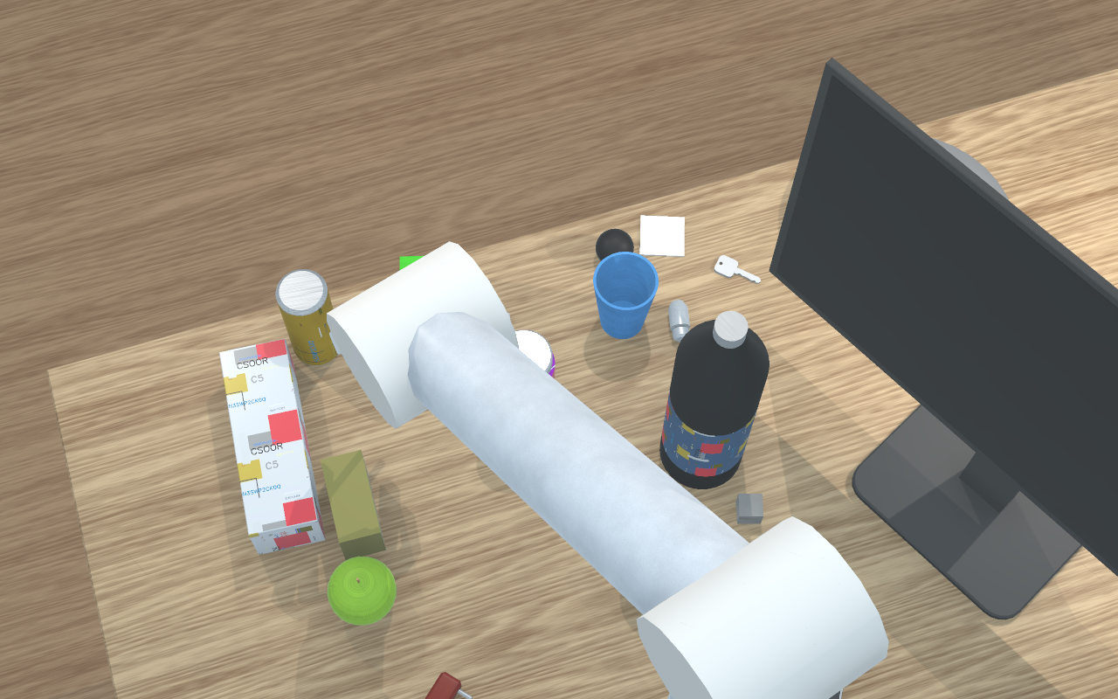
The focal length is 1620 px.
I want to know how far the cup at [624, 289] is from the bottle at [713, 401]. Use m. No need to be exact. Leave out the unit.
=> 0.3
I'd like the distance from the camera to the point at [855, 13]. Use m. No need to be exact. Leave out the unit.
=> 2.8
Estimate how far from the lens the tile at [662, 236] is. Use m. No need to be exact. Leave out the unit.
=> 1.8
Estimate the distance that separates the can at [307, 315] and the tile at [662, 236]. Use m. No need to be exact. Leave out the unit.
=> 0.4
